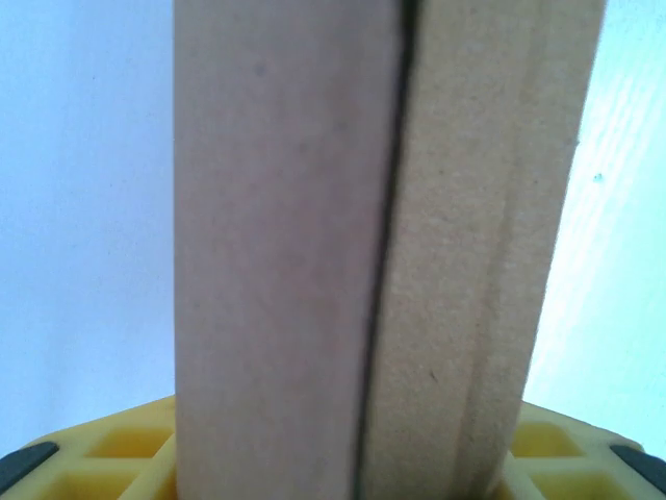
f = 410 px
For this image, determine the depth of point 154,335.
1. 119.5 cm
2. 61.6 cm
3. 31.7 cm
4. 16.4 cm
4.

Tell me the distance between the camera and point 654,252.
1. 15.1 cm
2. 21.1 cm
1.

What depth does the camera see point 153,440 at?
1. 7.1 cm
2. 3.3 cm
1.

How do point 629,409 and point 590,56 compare, which is closer to the camera?
1. point 590,56
2. point 629,409
1.

